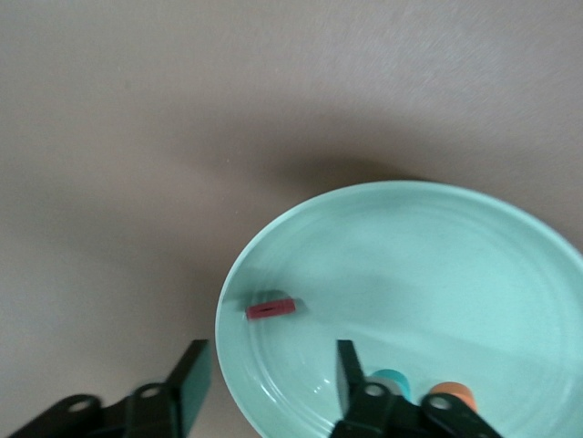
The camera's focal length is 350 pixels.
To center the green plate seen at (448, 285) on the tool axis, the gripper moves 4 inches right and 1 inch up.
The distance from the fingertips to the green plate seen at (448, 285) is 4 inches.
